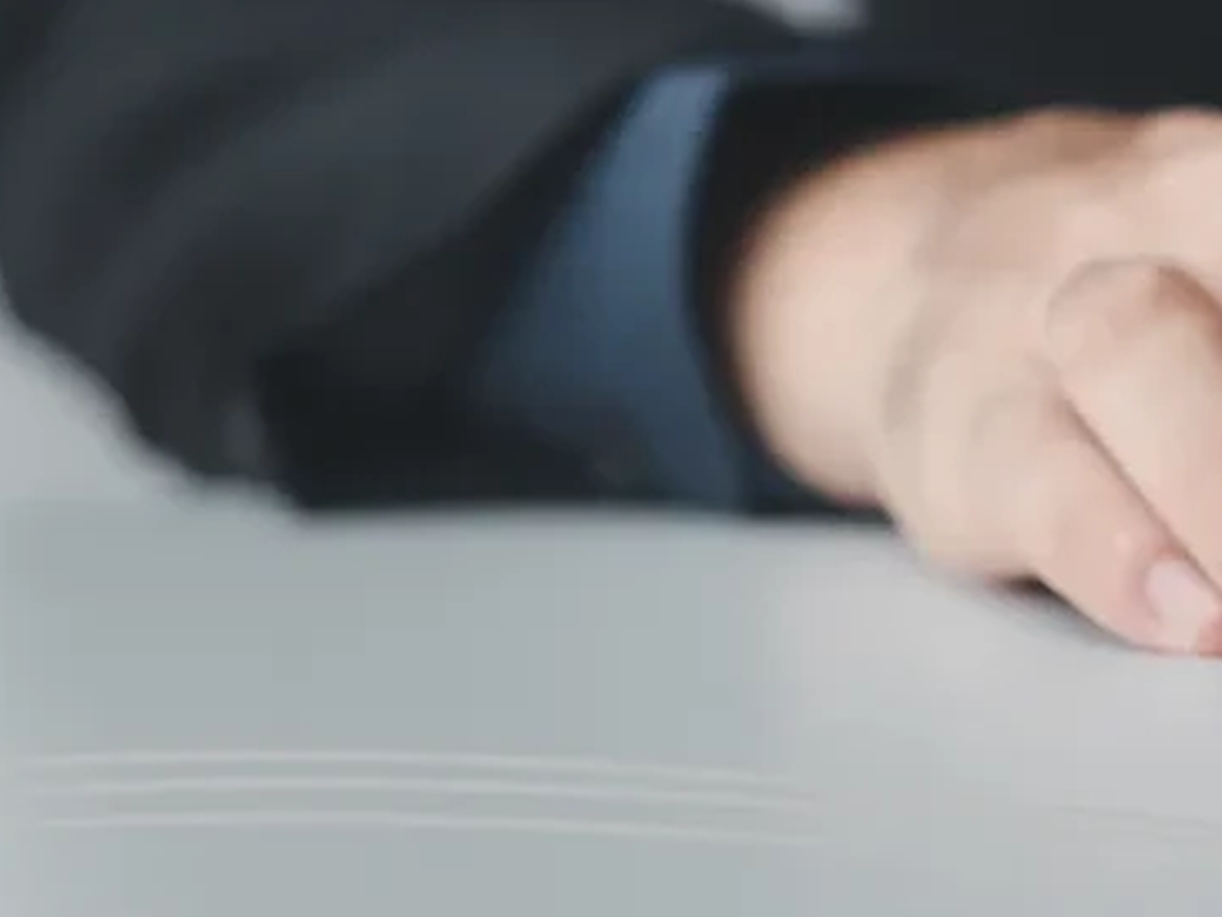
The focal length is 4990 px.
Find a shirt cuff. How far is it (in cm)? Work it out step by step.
Position in the image: (629, 317)
Edge pixels: (622, 492), (646, 82)
Apparent span = √((646 − 622)² + (492 − 82)²) = 411 px
Physical span ≈ 7.0 cm
Depth = focal length × physical span ÷ apparent span = 4990 × 7.0 ÷ 411 = 85.0 cm
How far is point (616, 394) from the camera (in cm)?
85.2
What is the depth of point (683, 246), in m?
0.840
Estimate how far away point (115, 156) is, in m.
0.915
